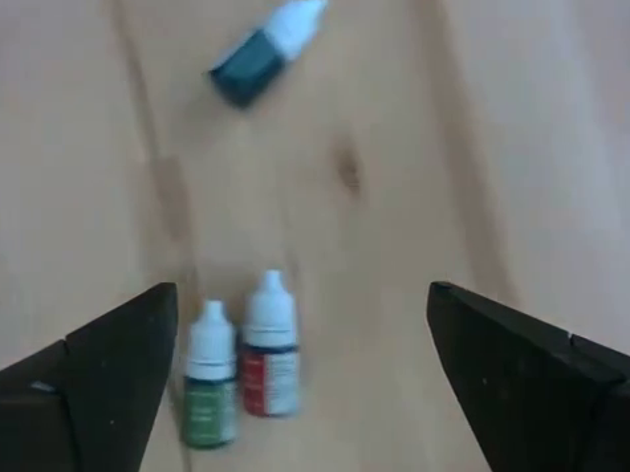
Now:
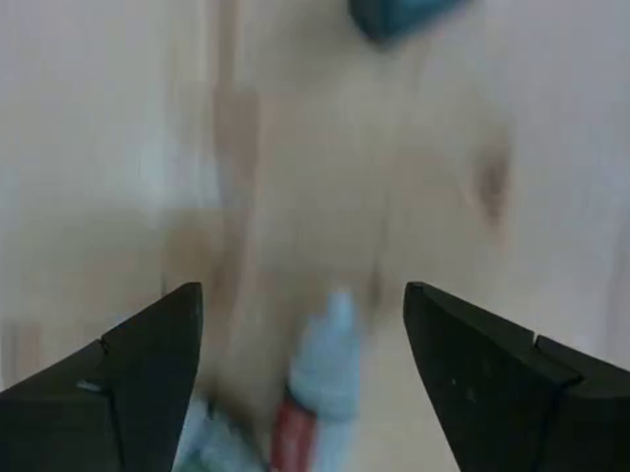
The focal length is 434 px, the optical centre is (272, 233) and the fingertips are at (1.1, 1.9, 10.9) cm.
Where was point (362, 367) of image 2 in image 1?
[298, 315]
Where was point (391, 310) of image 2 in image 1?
[308, 275]
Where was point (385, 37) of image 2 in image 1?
[246, 102]
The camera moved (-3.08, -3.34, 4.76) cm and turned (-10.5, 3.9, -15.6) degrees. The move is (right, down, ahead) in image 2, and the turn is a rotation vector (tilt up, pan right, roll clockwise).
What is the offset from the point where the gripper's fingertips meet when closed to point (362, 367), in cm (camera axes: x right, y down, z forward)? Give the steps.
Same point in image 1: (298, 315)
Lens distortion: small
Without the rotation = (298, 315) rotated by (10.5, -3.9, 15.6) degrees = (257, 235)
Disparity in y = 235 - 367 = -132 px
Pixels from centre = 235 - 233 = 2 px
Depth = (focal length * move down - pixels from centre * move ahead) / disparity = (434 * (-3.34) - 2 * 4.76) / (-132) = (-1449.56 - 9.52) / (-132) = -1459.08 / (-132) = 11.1 cm
Right of the camera = (x - centre x) * depth / focal length = (362 - 272) * 11.1 / 434 = 2.3 cm
Down from the camera = (y - centre y) * depth / focal length = (367 - 233) * 11.1 / 434 = 3.4 cm
Offset = (right, down, depth) - fingertips = (2.3, 3.4, 11.1) - (1.1, 1.9, 10.9) = (1.2, 1.5, 0.2) cm
Between the fingers? maybe
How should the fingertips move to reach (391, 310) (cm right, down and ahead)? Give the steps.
Same point in image 1: (308, 275)
Lens distortion: small
Without the rotation = (308, 275) rotated by (10.5, -3.9, 15.6) degrees = (277, 200)
Disparity in x = 277 - 391 = -114 px
Pixels from centre = 277 - 272 = 5 px
Depth = (focal length * move right - pixels from centre * move ahead) / disparity = (434 * (-3.08) - 5 * 4.76) / (-114) = (-1336.72 - 23.8) / (-114) = -1360.52 / (-114) = 11.9 cm
Right of the camera = (x - centre x) * depth / focal length = (391 - 272) * 11.9 / 434 = 3.3 cm
Down from the camera = (y - centre y) * depth / focal length = (310 - 233) * 11.9 / 434 = 2.1 cm
Offset = (right, down, depth) - fingertips = (3.3, 2.1, 11.9) - (1.1, 1.9, 10.9) = (2.2, 0.2, 1.0) cm
Between the fingers? maybe
